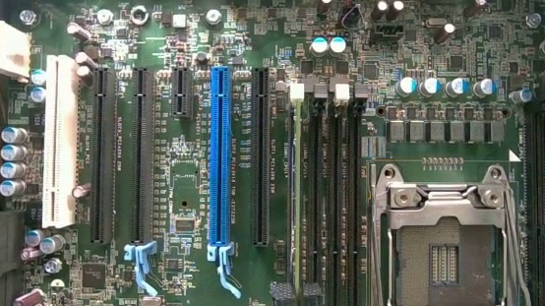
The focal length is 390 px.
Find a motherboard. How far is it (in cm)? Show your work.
Pixel: (240, 147)
Edge pixels: (2, 184), (542, 174)
Size in the image = sqrt((542 - 2)**2 + (184 - 174)**2) = 540 px
True size ~ 28.3 cm
Distance = focal length * true size / size in the image = 390 * 28.3 / 540 = 20.4 cm
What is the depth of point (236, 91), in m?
0.208
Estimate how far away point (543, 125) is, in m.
0.204
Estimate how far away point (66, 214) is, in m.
0.195
